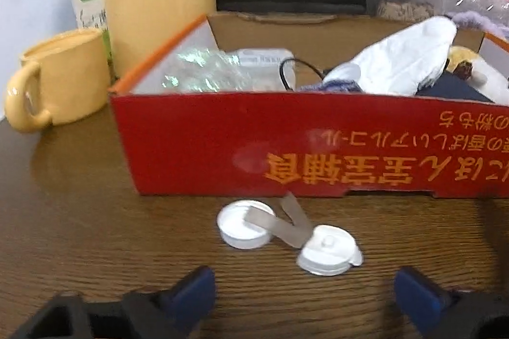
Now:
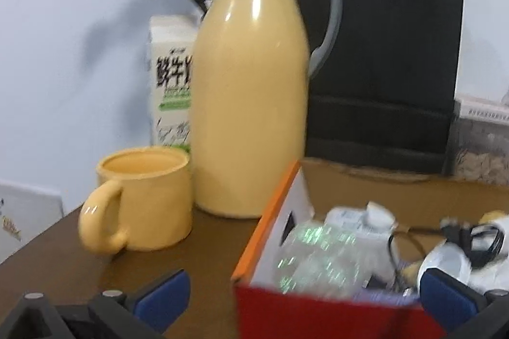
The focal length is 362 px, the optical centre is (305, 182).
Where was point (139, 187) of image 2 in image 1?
[56, 62]
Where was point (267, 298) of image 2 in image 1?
[139, 104]
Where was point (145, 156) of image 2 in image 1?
[65, 40]
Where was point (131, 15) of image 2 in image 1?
out of view
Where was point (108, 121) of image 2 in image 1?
[43, 33]
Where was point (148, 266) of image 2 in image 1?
[71, 134]
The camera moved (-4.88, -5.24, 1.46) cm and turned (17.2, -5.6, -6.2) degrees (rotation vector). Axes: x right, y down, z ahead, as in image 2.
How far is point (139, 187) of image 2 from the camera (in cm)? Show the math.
Match in image 1: (56, 62)
Lens distortion: too large to triangulate
Depth: about 29.3 cm
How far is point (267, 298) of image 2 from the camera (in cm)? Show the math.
Match in image 1: (139, 104)
Lens distortion: too large to triangulate
Depth: about 17.3 cm
